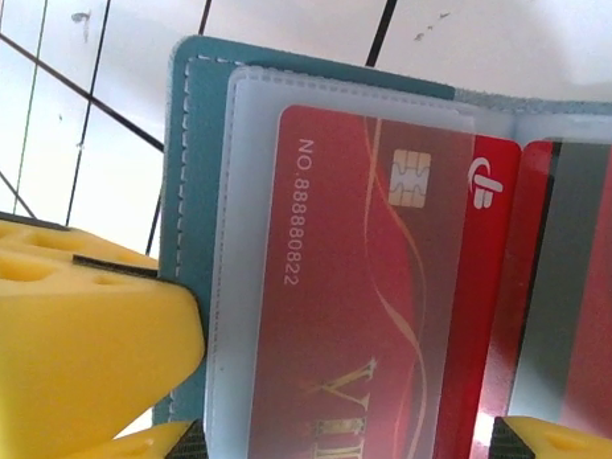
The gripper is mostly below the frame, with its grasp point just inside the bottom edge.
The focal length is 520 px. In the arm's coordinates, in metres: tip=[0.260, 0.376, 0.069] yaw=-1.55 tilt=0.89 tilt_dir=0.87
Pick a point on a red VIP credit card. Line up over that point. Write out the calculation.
Red VIP credit card: at (372, 196)
Where the gripper would land: (436, 417)
Gap right in the image ~ 0.001 m
Gap up in the image ~ 0.046 m
Image right, in the arm's axes = (cos(yaw), sin(yaw)) = (cos(-1.55), sin(-1.55)) = (0.021, -1.000)
Image up, in the arm's axes = (-sin(yaw), cos(yaw)) = (1.000, 0.021)
Move = gap right * image right + gap up * image up = 0.001 * (0.021, -1.000) + 0.046 * (1.000, 0.021) = (0.046, 0.000) m
New position = tip + move = (0.260, 0.376) + (0.046, 0.000) = (0.306, 0.376) m
Distance to move = sqrt(0.046**2 + 0.000**2) = 0.046 m
Lined up before moving (within 0.02 m)? 0.046 >= 0.02, so no
